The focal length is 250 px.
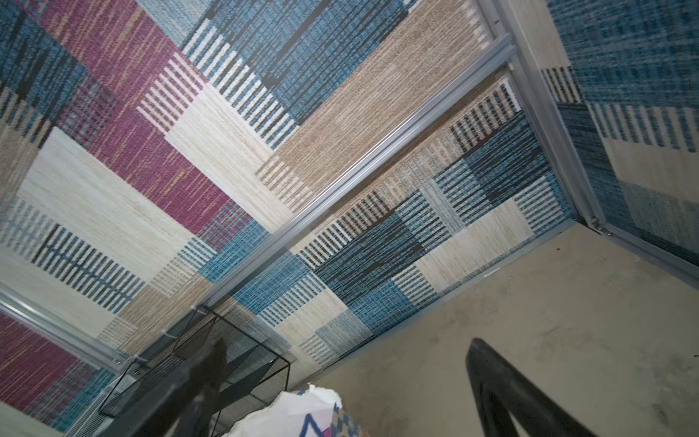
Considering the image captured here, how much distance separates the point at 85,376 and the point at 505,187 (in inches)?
46.32

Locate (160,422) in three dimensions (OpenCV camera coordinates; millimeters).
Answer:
(-48, 50, 63)

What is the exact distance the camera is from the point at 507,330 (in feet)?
1.509

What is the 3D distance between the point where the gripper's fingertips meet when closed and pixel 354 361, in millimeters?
655

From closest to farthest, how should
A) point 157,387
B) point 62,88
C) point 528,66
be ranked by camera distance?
point 157,387 → point 528,66 → point 62,88

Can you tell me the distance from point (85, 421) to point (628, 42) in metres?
1.203

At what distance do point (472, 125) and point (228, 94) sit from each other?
465 mm

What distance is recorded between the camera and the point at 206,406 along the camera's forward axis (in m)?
0.084

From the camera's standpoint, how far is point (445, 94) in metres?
0.402

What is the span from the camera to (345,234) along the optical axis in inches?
23.02

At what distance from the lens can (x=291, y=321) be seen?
2.273ft

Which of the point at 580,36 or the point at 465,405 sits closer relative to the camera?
the point at 580,36

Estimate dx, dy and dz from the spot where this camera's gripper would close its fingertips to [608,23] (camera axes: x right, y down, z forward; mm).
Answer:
(293, -251, 178)

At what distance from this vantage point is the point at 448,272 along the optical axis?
617mm

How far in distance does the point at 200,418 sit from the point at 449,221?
1.859 feet

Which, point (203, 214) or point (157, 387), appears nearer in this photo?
point (157, 387)

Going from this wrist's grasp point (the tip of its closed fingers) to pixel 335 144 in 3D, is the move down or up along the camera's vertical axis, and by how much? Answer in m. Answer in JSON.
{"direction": "up", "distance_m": 0.185}

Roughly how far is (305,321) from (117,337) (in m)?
0.549

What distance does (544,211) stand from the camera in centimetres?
54.6

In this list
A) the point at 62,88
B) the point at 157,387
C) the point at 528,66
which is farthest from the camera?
the point at 62,88

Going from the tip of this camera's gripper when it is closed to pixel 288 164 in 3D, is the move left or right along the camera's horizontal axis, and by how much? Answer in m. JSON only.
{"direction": "left", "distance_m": 0.116}

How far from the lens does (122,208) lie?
21.19 inches

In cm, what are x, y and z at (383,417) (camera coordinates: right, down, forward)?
(7.9, 38.8, 50.6)

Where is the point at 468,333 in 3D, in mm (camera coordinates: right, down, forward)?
(255, 226, 508)

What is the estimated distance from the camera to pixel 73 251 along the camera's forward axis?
0.583m

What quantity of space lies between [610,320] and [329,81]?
1.899 feet

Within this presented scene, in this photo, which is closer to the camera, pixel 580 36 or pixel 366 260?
pixel 580 36
